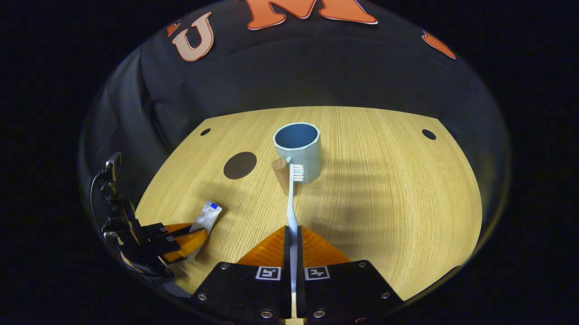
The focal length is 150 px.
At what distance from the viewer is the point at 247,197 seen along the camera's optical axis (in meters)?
0.270

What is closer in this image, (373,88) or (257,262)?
(257,262)

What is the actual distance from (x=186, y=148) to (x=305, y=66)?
560 mm

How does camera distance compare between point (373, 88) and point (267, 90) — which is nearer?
point (373, 88)

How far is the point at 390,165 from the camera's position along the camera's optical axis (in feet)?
0.826

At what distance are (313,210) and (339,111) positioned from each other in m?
0.378

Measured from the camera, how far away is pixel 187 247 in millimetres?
151

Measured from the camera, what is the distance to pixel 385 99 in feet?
1.150

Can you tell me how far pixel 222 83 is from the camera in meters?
0.431

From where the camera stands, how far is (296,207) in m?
0.238

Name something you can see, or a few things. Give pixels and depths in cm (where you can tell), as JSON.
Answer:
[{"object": "toothpaste", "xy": [206, 217], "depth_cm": 22.8}, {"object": "coaster", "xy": [239, 165], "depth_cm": 33.9}, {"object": "pale blue cup", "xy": [298, 151], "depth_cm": 20.7}, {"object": "toothbrush", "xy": [291, 203]}]

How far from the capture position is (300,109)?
485 mm

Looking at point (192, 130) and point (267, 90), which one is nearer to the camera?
point (267, 90)

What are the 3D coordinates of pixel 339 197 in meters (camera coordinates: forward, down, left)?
(0.233, 0.061, -0.085)

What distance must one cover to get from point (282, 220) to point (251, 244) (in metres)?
0.072

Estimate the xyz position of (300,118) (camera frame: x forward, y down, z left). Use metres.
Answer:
(0.439, -0.175, -0.032)

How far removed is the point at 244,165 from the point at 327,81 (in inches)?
14.63

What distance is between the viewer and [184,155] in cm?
44.8
